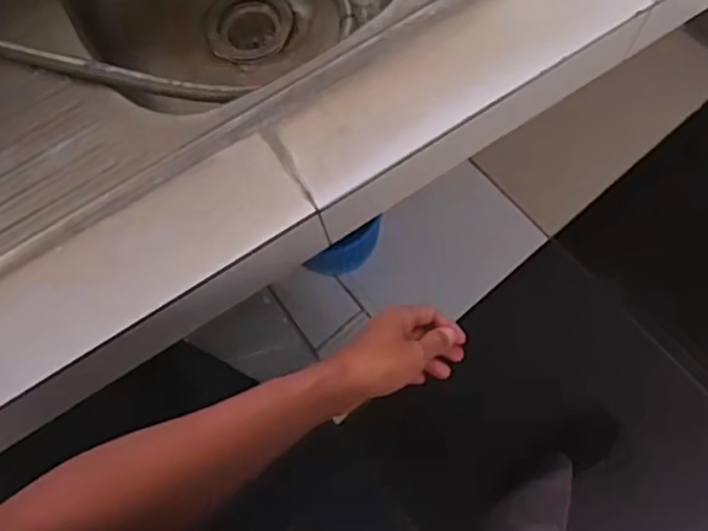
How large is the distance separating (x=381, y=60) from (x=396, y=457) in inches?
40.10

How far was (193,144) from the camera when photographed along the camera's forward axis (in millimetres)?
658

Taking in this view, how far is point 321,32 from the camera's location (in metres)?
0.83

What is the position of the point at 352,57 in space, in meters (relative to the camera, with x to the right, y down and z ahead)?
(-0.001, -0.206, 0.656)

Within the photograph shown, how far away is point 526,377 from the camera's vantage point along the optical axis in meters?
1.57

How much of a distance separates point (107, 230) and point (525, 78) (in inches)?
17.14

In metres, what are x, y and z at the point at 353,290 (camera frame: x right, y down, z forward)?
(0.000, 0.052, 1.517)

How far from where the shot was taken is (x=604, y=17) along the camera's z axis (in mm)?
665

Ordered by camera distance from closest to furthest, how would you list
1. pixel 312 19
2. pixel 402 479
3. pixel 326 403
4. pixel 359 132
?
1. pixel 326 403
2. pixel 359 132
3. pixel 312 19
4. pixel 402 479

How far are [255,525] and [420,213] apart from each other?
70.4 centimetres

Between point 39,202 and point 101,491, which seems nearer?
point 101,491

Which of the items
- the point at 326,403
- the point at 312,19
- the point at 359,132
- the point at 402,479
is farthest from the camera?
the point at 402,479

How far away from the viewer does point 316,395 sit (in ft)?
1.71

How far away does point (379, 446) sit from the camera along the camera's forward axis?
4.772 ft

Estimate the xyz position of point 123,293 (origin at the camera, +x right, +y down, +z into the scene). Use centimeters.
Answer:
(-21.6, 2.4, 65.1)

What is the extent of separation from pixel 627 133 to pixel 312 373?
1.24 m

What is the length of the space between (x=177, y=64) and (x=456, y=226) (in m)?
0.84

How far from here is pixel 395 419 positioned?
1.47 meters

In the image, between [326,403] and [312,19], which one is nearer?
[326,403]

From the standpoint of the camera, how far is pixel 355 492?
1441mm

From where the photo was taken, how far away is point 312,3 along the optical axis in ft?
2.73

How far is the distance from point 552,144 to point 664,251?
0.41 meters

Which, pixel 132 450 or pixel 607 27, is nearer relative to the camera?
pixel 132 450
